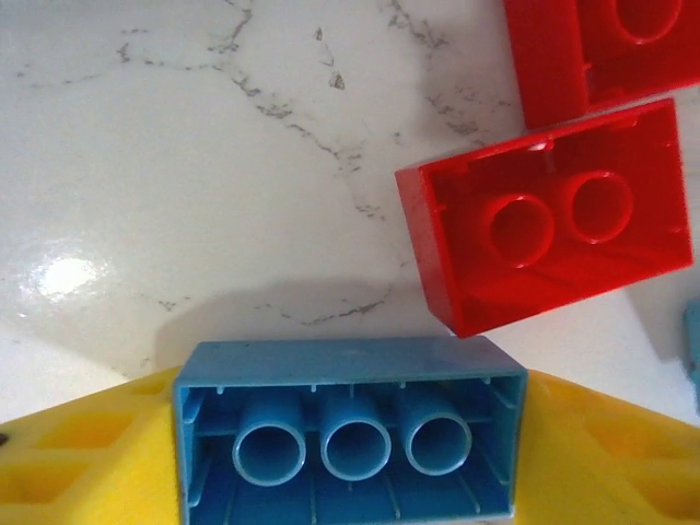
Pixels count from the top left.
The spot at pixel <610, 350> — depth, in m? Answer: 0.108 m
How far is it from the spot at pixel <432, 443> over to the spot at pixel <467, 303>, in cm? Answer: 3.1 cm
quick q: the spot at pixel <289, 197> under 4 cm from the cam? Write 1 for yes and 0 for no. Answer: 0
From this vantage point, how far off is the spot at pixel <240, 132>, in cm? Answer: 8.9 cm
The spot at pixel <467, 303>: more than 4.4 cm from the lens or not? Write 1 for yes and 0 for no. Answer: 1
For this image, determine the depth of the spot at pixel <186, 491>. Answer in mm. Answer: 78 mm
